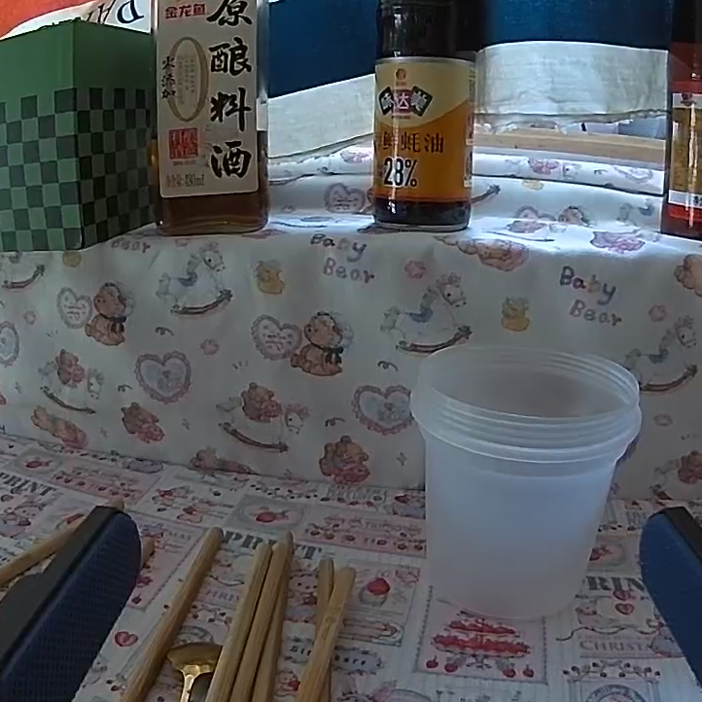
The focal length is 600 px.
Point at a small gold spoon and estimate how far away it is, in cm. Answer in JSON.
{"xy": [194, 659], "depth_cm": 20.9}
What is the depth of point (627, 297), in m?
0.299
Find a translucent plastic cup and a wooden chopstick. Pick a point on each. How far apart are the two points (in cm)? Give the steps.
Translucent plastic cup: pixel (529, 436), depth ≈ 20.8 cm
Wooden chopstick: pixel (330, 619), depth ≈ 23.7 cm
Difference across the image ≈ 11.5 cm
Depth difference = 23.7 - 20.8 = 2.9 cm
Total distance = sqrt(difference across the image^2 + depth difference^2) = sqrt(11.5^2 + 2.9^2) = 11.9 cm
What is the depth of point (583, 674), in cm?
20.8
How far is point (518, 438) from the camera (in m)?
0.209
